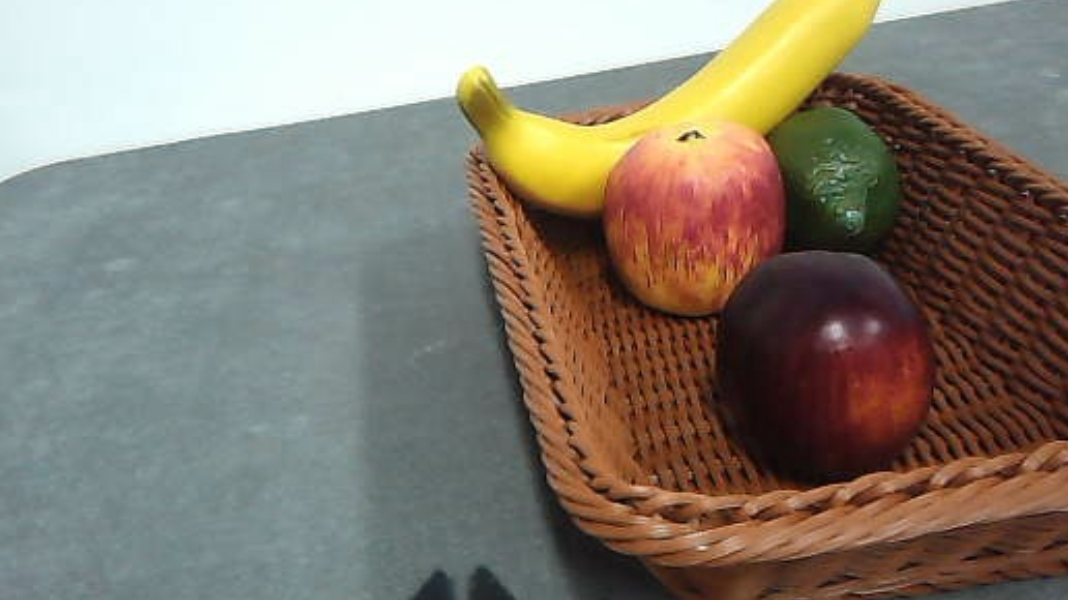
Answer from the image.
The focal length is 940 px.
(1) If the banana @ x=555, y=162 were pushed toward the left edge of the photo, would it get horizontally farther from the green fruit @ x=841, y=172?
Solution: Yes
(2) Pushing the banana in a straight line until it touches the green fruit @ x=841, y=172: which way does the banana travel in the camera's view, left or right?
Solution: Right
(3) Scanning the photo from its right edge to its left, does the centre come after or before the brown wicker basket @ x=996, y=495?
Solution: After
